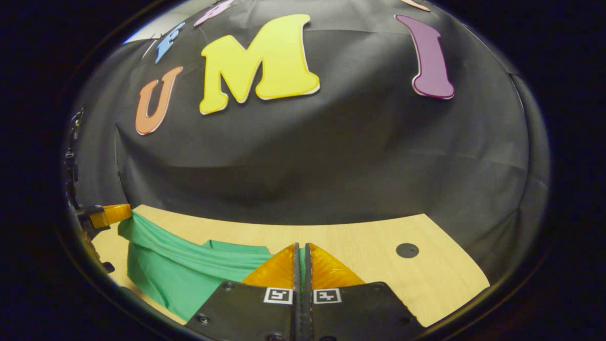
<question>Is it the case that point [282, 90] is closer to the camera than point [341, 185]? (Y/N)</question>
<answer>Y.</answer>
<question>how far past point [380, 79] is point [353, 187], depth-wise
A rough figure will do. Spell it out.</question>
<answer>One hundred eight millimetres.</answer>
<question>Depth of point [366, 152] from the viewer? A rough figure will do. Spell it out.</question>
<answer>Three hundred thirty-six millimetres.</answer>
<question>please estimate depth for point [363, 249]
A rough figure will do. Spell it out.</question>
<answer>Two hundred ninety-three millimetres.</answer>
